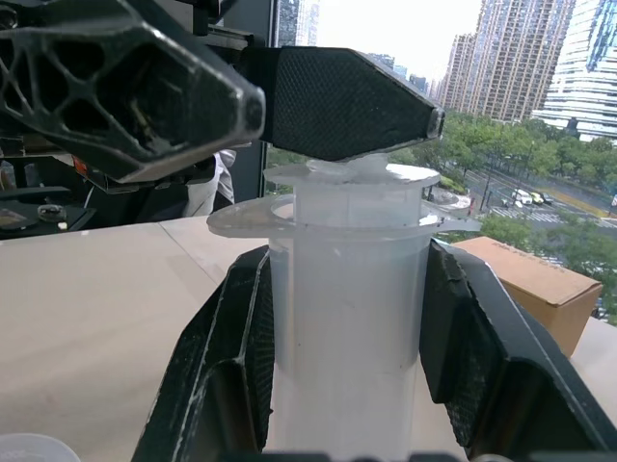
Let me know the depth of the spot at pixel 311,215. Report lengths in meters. 0.080 meters
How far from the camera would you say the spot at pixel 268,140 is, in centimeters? 9.6 centimeters
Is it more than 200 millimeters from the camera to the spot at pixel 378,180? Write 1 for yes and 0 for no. 0
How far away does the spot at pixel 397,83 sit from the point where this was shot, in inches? 3.0 inches
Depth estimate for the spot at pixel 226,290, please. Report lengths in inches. 3.1 inches
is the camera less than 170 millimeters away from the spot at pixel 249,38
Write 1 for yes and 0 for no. 1
